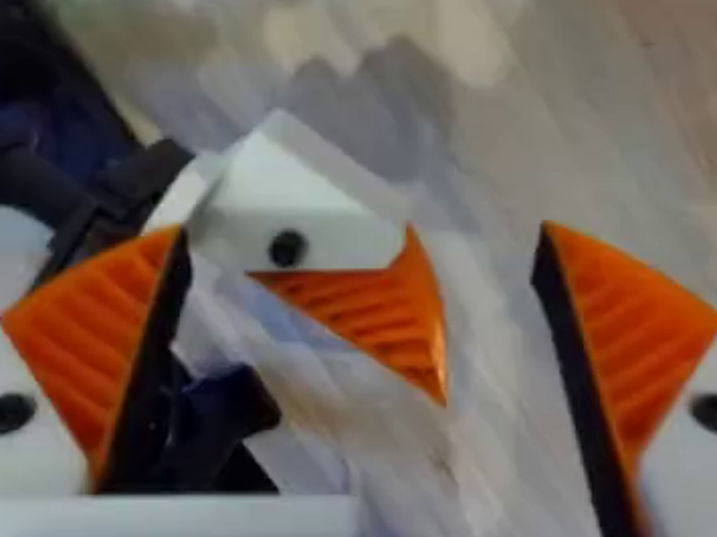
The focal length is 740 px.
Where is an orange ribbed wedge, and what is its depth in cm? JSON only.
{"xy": [378, 307], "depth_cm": 21.6}
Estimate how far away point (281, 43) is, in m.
0.360
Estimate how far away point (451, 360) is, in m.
0.411
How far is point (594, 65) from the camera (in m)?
0.328
